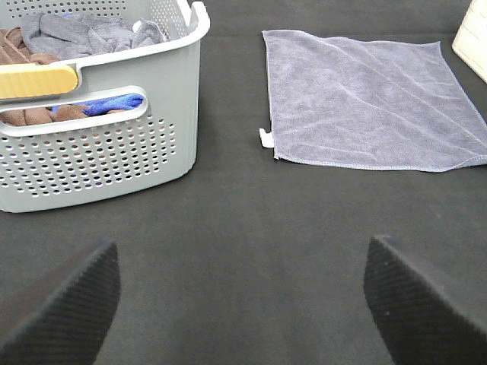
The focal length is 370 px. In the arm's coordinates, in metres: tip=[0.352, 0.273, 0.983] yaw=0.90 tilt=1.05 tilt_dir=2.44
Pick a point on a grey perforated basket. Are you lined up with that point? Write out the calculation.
Grey perforated basket: at (100, 145)
Where the gripper would land if lowered straight down: below the image
Gap right in the image ≈ -0.123 m
Gap up in the image ≈ 0.191 m
Image right, in the arm's axes = (cos(yaw), sin(yaw)) = (cos(0.90), sin(0.90)) = (0.622, 0.783)
Image up, in the arm's axes = (-sin(yaw), cos(yaw)) = (-0.783, 0.622)
Move = gap right · image right + gap up · image up = -0.123 · (0.622, 0.783) + 0.191 · (-0.783, 0.622) = (-0.226, 0.022) m
New position = tip + move = (0.352, 0.273) + (-0.226, 0.022) = (0.126, 0.295) m
Distance to move = √((-0.226)² + 0.022²) = 0.227 m
Lined up (within 0.02 m)? 0.227 ≥ 0.02, so no
